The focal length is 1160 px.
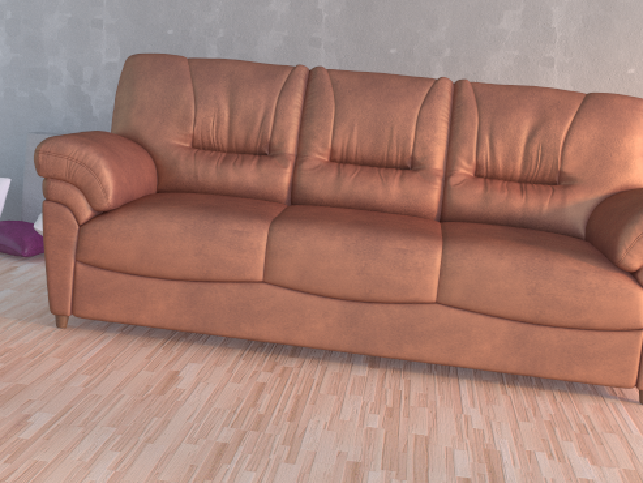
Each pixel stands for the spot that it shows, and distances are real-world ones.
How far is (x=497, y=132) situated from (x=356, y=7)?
130cm

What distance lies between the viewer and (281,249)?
3.76 m

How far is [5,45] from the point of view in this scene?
5.52 metres

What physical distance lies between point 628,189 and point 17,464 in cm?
262

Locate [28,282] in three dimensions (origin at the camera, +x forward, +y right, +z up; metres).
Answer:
(4.58, -1.18, -0.17)

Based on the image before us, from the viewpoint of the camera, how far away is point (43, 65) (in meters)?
5.51

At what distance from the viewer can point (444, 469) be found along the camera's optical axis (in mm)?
2915

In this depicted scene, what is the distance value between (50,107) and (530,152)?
242 cm

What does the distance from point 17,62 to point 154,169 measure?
1.52 m

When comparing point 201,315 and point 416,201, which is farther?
point 416,201

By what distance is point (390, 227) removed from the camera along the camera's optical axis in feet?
12.6

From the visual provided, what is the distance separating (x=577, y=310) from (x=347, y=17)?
219 cm

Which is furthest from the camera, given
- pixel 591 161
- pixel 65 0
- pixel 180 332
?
pixel 65 0

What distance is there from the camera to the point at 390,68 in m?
5.38

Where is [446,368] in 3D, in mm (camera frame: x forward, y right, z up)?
(3941, 415, -426)

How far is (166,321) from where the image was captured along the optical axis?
383cm

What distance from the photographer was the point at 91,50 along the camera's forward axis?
5.48m

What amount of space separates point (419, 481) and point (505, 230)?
149 cm

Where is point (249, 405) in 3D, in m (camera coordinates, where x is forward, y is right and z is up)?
(3.26, -0.20, -0.46)

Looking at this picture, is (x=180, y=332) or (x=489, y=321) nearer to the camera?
(x=489, y=321)

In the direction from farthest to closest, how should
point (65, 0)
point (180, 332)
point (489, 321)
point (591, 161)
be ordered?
point (65, 0), point (591, 161), point (180, 332), point (489, 321)

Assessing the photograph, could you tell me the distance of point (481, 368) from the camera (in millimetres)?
3766
